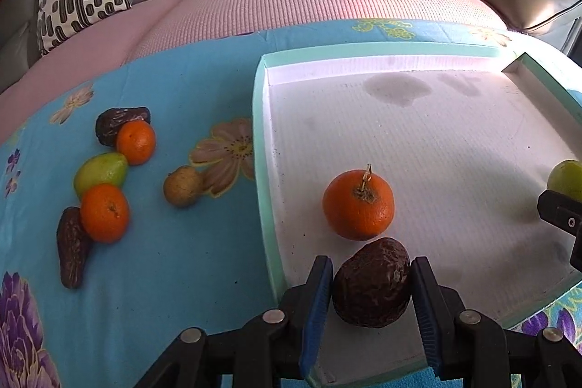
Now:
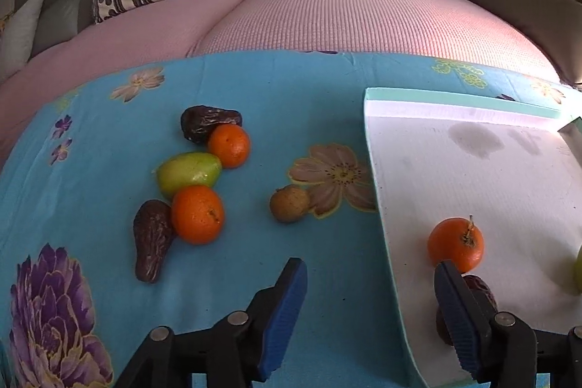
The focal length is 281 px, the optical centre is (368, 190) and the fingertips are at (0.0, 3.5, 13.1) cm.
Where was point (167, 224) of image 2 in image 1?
[80, 227]
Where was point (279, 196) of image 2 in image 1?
[169, 179]
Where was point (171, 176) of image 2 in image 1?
[82, 181]
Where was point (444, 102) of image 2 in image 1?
[357, 54]
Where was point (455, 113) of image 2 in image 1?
[370, 65]
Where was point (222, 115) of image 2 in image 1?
[129, 114]
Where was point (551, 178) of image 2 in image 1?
[495, 118]
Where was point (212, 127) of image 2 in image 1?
[119, 127]
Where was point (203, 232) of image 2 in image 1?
[107, 229]
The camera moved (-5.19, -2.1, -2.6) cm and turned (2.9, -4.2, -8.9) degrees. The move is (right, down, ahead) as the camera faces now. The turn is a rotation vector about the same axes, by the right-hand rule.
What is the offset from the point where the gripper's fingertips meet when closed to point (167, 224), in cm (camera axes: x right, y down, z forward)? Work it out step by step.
Same point in image 1: (80, 227)
Lens distortion: too large to triangulate
Depth by eye ≈ 15.0 cm
Right of the camera ≈ -13.2 cm
Down from the camera ≈ 2.3 cm
From the fingertips = (right, down, depth) - fingertips = (-13.2, 2.3, 15.0) - (0.0, 3.5, 13.1) = (-13.2, -1.2, 1.9) cm
Between the fingers? no
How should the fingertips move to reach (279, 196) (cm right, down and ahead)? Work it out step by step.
Same point in image 1: (169, 179)
Lens distortion: too large to triangulate
Depth by eye ≈ 17.7 cm
Right of the camera ≈ -5.8 cm
Down from the camera ≈ 0.4 cm
From the fingertips = (right, down, depth) - fingertips = (-5.8, 0.4, 17.7) - (0.0, 3.5, 13.1) = (-5.8, -3.1, 4.6) cm
Between the fingers? no
